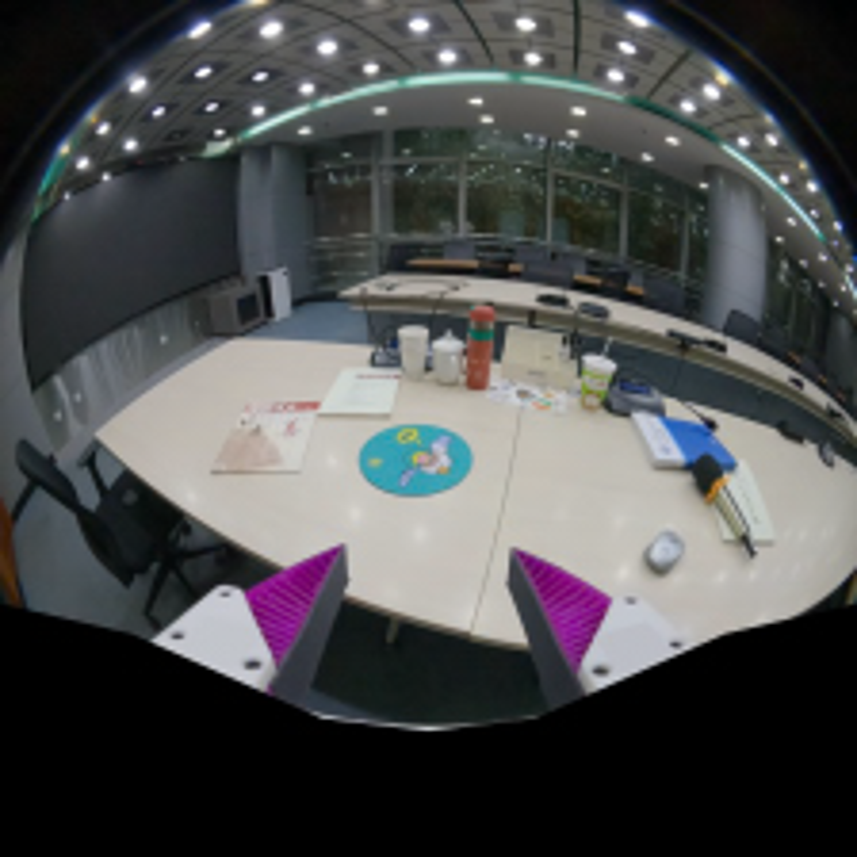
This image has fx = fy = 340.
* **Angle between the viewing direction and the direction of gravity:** 56°
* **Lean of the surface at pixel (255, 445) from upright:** 89°
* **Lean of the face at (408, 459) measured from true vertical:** 89°
